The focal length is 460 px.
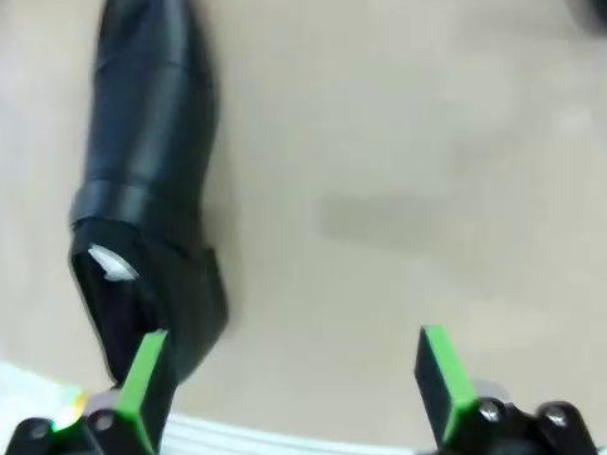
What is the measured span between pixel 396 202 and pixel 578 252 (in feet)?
0.40

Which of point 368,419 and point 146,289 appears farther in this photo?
point 368,419

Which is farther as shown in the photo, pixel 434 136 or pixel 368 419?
pixel 368 419

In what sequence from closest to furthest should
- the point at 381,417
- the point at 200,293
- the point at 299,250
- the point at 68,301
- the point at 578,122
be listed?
the point at 578,122 → the point at 200,293 → the point at 299,250 → the point at 381,417 → the point at 68,301

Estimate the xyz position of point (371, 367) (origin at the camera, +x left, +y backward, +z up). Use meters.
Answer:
(-0.049, -0.315, -0.100)

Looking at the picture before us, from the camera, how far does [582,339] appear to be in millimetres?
264

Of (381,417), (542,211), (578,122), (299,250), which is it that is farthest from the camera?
(381,417)

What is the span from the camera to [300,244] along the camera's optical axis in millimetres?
299

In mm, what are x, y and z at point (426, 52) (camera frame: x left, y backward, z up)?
(-70, -238, 98)

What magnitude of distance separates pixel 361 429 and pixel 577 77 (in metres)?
0.29

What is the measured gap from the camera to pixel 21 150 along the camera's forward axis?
0.35 m

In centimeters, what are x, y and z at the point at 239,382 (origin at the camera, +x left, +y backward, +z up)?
(5.1, -35.5, -12.6)

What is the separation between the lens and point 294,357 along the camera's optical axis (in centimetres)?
33.1

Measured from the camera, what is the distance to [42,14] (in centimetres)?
29.7

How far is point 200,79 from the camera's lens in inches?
10.13

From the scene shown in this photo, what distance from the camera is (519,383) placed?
0.29m

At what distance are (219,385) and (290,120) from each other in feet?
0.74

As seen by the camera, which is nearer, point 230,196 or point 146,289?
point 146,289

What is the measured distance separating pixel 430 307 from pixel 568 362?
0.366 ft

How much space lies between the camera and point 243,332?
33.7cm

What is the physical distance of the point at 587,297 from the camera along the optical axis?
255 millimetres

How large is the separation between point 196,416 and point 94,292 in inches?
7.09

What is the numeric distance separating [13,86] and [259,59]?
0.769ft
